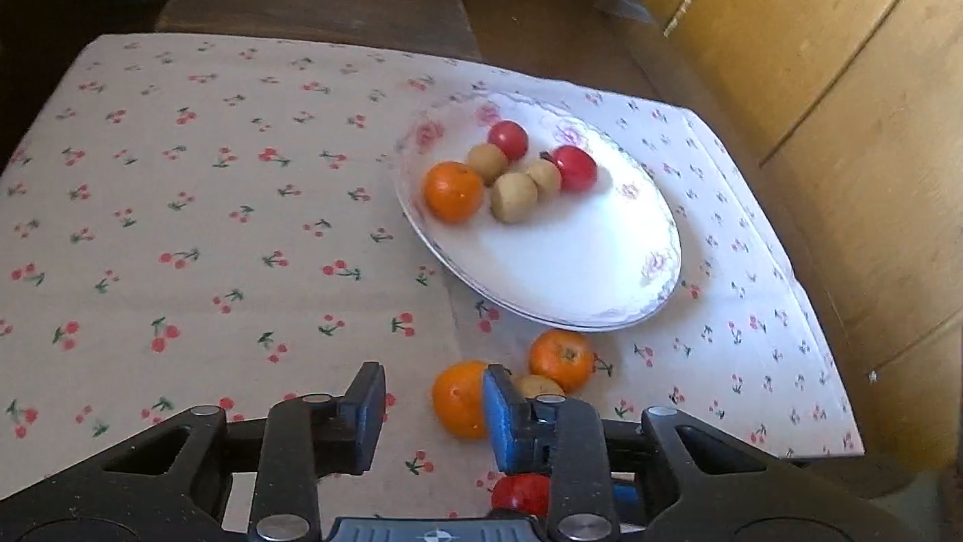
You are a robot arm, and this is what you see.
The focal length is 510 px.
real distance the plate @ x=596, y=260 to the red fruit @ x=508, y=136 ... 97 mm
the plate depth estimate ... 312 mm
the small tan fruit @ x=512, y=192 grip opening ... 28 mm
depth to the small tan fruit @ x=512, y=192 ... 293 mm
